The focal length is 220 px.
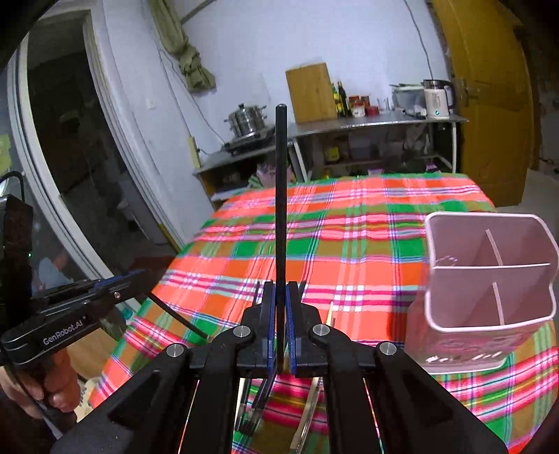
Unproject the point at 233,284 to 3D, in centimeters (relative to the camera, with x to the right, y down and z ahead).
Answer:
(-7.6, 8.7, 36.1)

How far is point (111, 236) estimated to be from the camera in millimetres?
2425

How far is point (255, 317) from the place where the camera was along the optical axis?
9.1cm

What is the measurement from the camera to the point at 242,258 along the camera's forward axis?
407 millimetres

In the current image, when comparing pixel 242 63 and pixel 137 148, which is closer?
pixel 137 148

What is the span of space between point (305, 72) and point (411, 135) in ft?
2.827

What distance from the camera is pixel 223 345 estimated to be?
0.072 metres

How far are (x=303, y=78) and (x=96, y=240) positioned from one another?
307.5 cm

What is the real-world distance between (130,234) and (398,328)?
3.298 metres

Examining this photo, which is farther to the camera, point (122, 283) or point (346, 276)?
point (346, 276)

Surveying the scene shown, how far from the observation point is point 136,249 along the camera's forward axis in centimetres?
218.9

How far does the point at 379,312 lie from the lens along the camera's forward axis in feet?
0.785

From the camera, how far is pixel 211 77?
133.2cm

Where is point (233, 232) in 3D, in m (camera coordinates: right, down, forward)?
(-0.100, -0.004, 0.493)

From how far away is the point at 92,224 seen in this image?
2134mm

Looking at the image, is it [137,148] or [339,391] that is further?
[137,148]

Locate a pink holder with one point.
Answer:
[489, 279]

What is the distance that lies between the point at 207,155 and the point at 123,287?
1.598 meters
